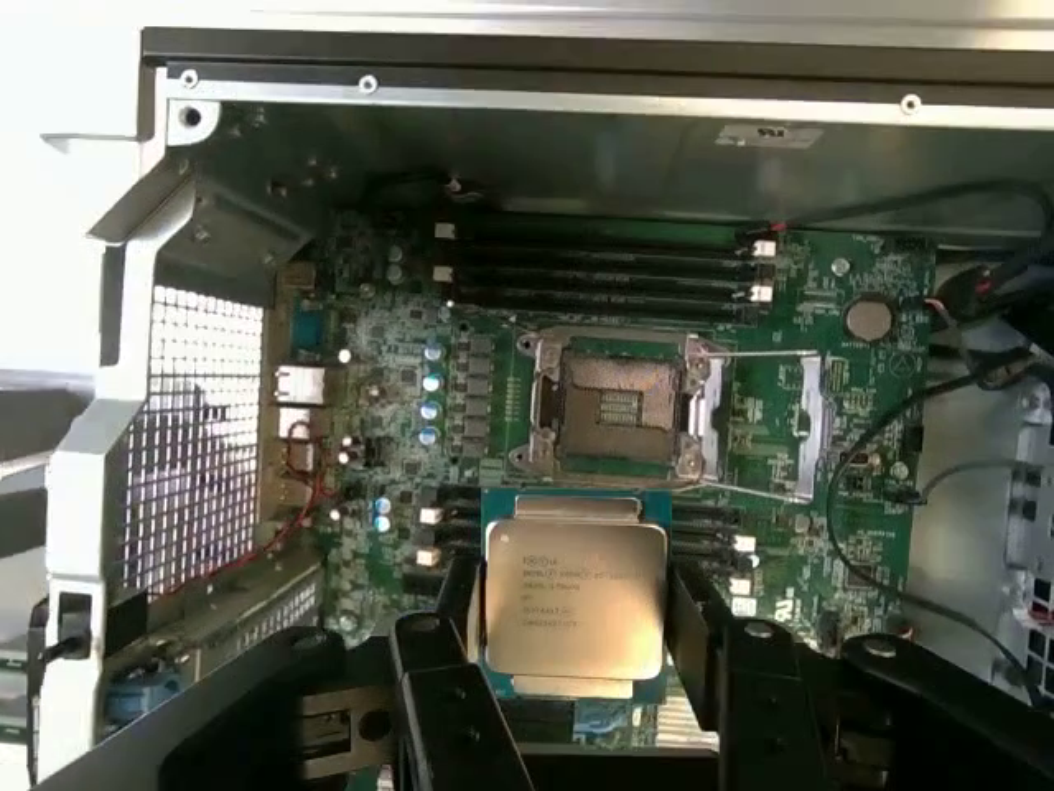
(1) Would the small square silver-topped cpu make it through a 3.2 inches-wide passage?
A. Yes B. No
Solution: A
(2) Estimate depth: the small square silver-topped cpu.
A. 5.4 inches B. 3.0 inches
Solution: A
